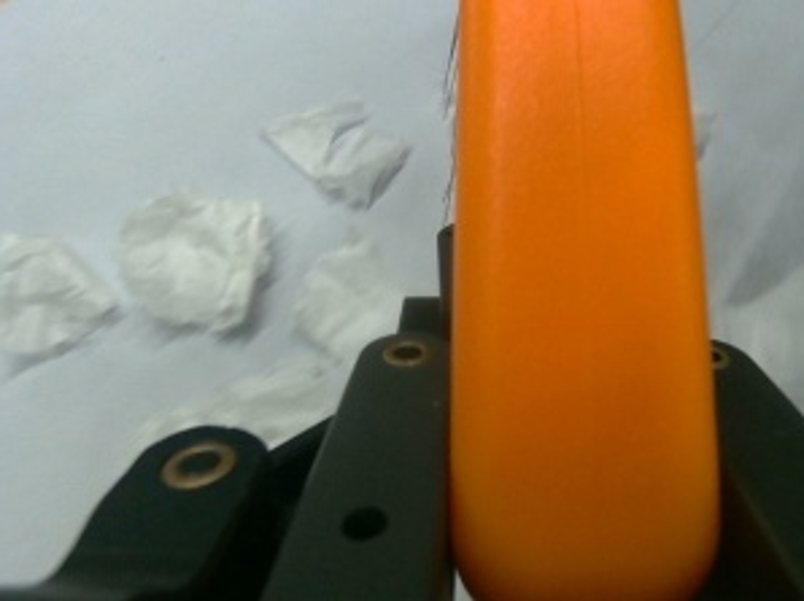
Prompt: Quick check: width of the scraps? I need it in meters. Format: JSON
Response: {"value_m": 0.048}

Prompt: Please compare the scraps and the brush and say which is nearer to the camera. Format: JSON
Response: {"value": "brush"}

